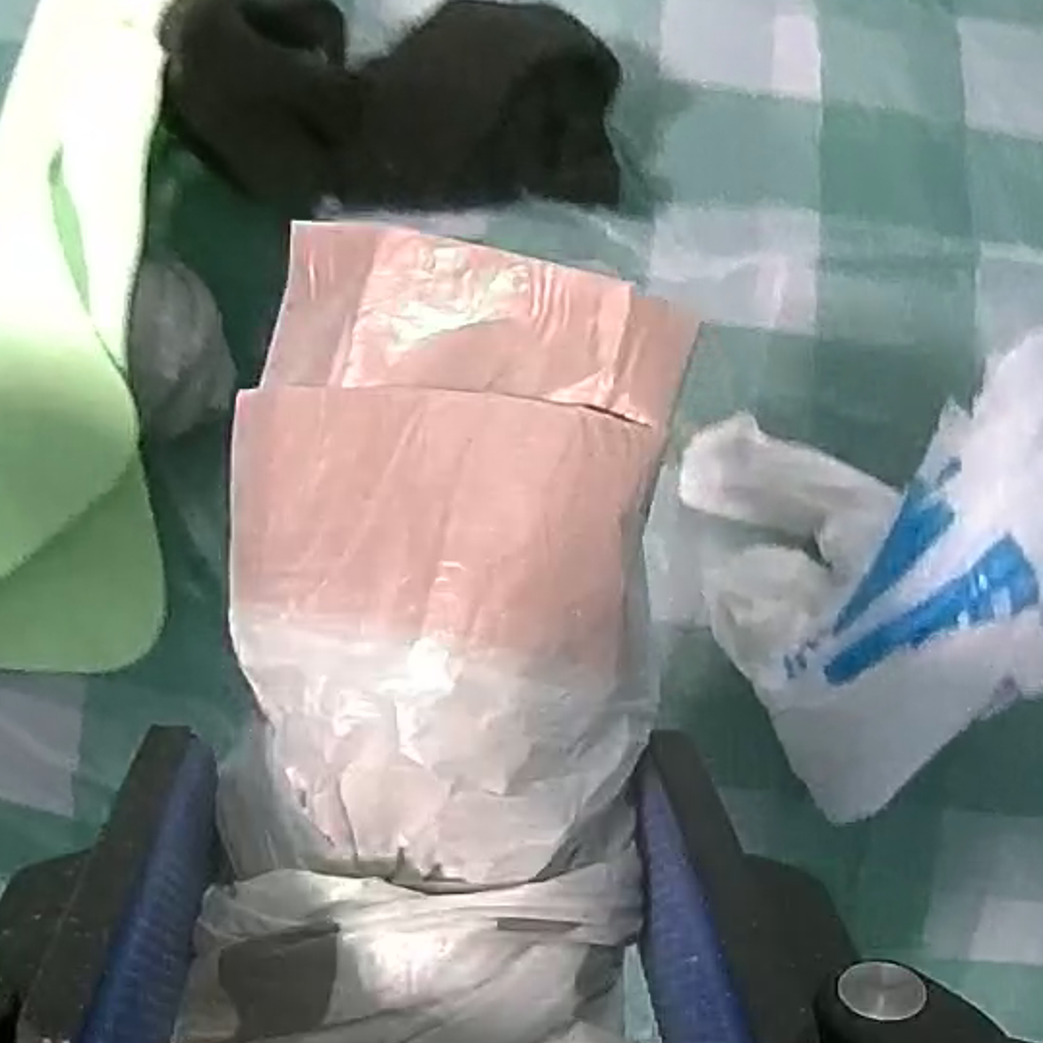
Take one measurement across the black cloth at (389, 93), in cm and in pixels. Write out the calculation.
True size ~ 8.6 cm
Endpoints: (164, 97), (615, 89)
Size in pixels = sqrt((615 - 164)**2 + (97 - 89)**2) = 451 px
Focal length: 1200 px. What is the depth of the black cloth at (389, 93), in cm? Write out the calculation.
Distance = focal length * true size / size in pixels = 1200 * 8.6 / 451 = 22.9 cm
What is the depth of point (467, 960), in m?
0.10
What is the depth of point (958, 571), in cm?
17.6
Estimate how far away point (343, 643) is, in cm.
10.5
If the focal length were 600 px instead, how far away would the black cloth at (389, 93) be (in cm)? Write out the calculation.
Distance = focal length * true size / size in pixels = 600 * 8.6 / 451 = 11.4 cm
